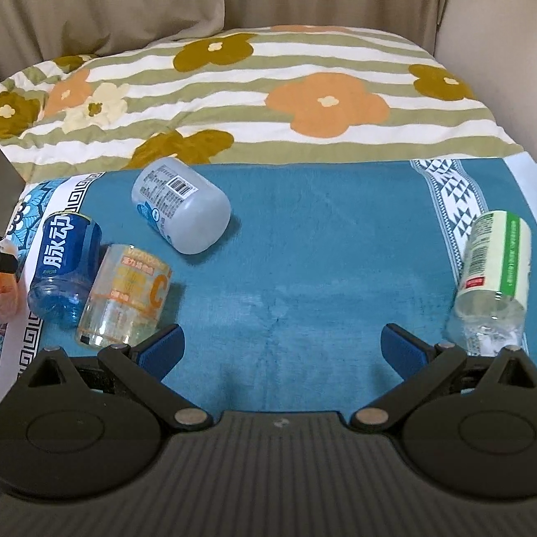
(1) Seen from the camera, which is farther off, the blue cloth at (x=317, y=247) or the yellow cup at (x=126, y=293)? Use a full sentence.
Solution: Out of the blue cloth at (x=317, y=247) and the yellow cup at (x=126, y=293), the one further from the camera is the blue cloth.
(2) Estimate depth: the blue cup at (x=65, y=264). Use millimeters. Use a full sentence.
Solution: From where the picture was taken, the blue cup at (x=65, y=264) is about 199 millimeters away.
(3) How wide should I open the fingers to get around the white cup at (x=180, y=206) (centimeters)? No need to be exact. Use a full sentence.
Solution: The span of the white cup at (x=180, y=206) from edge to edge is 6 centimeters.
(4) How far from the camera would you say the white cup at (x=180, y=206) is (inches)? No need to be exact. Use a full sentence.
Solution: Seen from the camera, the white cup at (x=180, y=206) lies at a depth of 9 inches.
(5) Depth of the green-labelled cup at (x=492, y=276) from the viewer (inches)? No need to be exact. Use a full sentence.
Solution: The camera sees the green-labelled cup at (x=492, y=276) at a depth of 7 inches.
